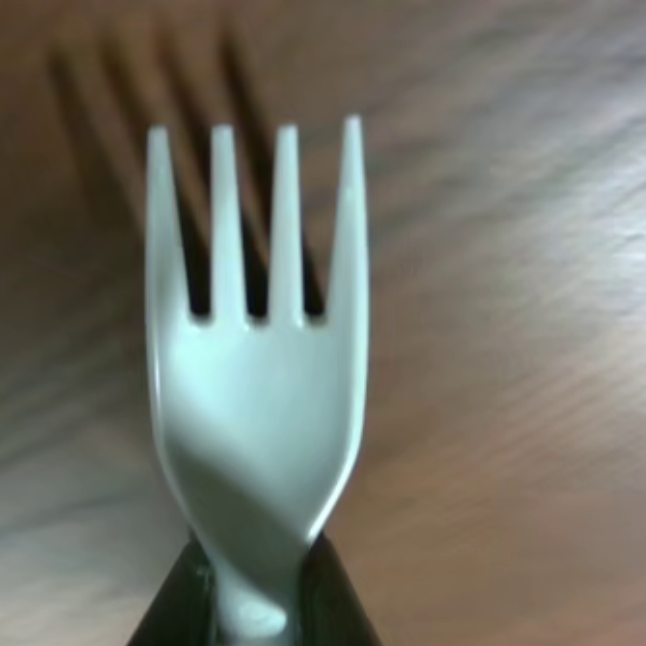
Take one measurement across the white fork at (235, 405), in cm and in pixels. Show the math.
Real span ≈ 2.6 cm
Edge pixels: (151, 405), (363, 405)
Span in pixels = 363 - 151 = 212 px
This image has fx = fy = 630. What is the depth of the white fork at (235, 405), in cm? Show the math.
Distance = focal length * real span / span in pixels = 630 * 2.6 / 212 = 7.7 cm
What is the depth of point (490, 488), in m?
0.088
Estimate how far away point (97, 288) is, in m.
0.071
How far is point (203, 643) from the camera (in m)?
0.070
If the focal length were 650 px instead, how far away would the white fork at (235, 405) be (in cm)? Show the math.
Distance = focal length * real span / span in pixels = 650 * 2.6 / 212 = 8.0 cm
